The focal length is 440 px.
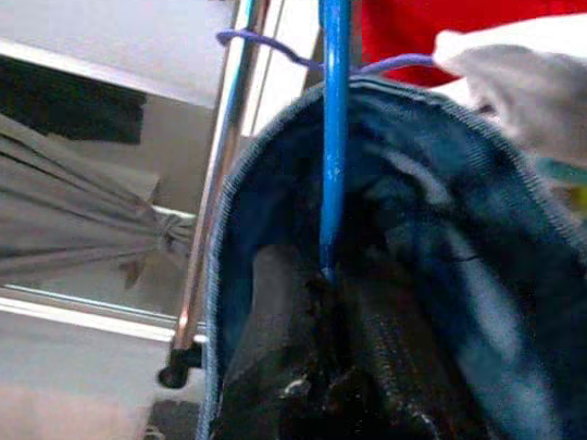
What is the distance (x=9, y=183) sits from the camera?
42.82 inches

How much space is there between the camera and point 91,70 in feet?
3.615

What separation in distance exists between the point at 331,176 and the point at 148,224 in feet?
3.761

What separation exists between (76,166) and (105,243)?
8.51 inches

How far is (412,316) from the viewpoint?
0.219ft

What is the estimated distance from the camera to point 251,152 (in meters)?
0.113

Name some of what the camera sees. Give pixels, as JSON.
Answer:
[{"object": "blue hanger", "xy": [334, 107]}]

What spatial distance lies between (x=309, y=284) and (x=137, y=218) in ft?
3.788

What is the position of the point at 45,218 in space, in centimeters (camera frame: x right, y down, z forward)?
(-64.8, -0.3, 113.6)

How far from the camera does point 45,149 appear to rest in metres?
1.064

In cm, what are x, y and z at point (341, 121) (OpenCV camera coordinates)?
(0.9, -1.8, 7.8)

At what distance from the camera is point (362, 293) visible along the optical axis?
71 mm

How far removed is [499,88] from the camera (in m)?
0.238

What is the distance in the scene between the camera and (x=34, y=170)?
1.075 meters
